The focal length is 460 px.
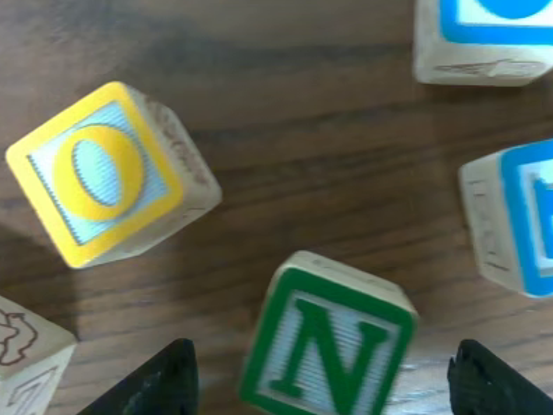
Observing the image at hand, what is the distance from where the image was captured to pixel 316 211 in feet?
0.39

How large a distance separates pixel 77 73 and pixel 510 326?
0.13 metres

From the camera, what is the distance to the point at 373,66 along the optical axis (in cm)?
11.8

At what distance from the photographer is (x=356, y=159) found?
118 millimetres

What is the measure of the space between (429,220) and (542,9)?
5.4cm

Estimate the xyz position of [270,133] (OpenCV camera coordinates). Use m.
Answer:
(-0.001, -0.020, 0.121)

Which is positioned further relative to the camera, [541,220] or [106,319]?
[106,319]

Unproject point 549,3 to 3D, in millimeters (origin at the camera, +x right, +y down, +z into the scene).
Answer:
(54, -40, 84)

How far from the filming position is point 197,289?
0.12m

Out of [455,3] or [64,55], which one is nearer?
[455,3]

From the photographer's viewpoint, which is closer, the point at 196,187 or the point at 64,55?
the point at 196,187

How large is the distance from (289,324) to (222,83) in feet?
0.22

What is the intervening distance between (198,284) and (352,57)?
2.86 inches

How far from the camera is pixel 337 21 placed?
0.12 meters

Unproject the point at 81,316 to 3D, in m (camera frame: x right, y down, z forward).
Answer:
(-0.053, 0.030, 0.129)

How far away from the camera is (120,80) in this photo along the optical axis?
0.417 ft

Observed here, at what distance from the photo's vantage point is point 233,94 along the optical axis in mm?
123

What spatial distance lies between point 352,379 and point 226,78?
0.268 feet

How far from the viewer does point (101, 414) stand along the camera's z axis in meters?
0.07

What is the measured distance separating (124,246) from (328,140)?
5.6cm

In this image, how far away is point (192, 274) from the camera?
124 millimetres
